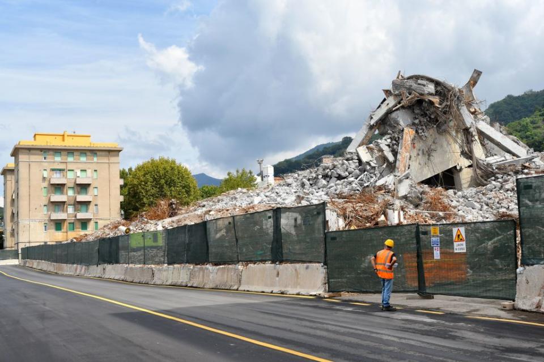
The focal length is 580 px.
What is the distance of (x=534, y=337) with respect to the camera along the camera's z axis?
845cm

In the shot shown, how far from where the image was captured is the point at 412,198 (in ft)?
81.9

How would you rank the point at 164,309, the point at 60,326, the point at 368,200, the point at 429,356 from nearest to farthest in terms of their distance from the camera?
the point at 429,356 → the point at 60,326 → the point at 164,309 → the point at 368,200

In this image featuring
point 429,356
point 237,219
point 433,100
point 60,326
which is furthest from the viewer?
point 433,100

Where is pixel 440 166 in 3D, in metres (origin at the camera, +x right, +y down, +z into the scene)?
(8.92, -0.79, 30.53)

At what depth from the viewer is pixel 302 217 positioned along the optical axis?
16.9m

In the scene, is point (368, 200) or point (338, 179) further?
point (338, 179)

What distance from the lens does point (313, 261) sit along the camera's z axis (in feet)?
53.4

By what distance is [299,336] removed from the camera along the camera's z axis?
29.9 ft

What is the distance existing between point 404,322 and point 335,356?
3.29m

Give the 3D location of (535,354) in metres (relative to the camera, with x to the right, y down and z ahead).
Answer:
(3.32, 2.19, 7.29)

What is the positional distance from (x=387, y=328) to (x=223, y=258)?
1148 cm

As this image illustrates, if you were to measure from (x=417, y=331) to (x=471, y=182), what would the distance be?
75.3 ft

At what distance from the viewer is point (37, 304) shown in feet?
53.5

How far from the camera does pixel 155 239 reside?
2661 cm

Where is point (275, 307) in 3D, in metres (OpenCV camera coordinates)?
(0.09, 2.93, 13.35)

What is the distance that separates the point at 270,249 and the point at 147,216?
25.1 metres

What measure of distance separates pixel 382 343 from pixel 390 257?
4.03m

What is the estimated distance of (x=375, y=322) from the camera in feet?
34.1

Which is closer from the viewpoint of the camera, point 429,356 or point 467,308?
point 429,356

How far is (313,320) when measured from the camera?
11.0 m

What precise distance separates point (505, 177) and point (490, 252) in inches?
708

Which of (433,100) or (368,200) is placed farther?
(433,100)
